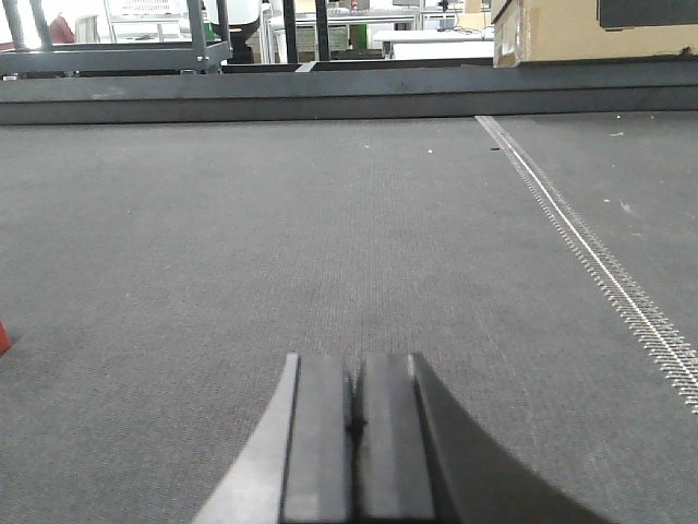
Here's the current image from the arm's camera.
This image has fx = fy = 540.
Given the cardboard box at <546, 28> and the spot at <434, 174>, the farther one from the lens is the cardboard box at <546, 28>.
The distance from the camera to the spot at <629, 104> is 35 inches.
The distance from the camera to the spot at <271, 79> is 36 inches.
The depth at the spot at <161, 382> is 13 inches.
From the camera's viewpoint, the closer of the spot at <219, 307> and the spot at <134, 490> is the spot at <134, 490>.
The actual distance between the cardboard box at <546, 28> and the spot at <489, 215> is close to 18 inches.
